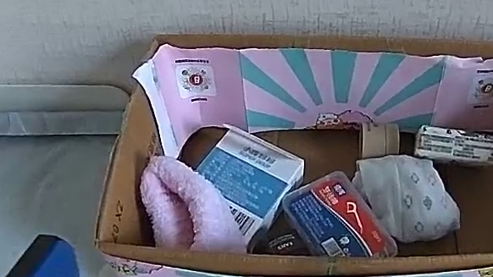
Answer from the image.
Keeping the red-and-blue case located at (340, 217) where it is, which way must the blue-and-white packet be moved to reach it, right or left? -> right
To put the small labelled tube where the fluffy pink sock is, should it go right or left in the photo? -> left
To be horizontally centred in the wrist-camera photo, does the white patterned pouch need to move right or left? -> left
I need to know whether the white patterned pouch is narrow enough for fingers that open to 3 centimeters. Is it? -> No
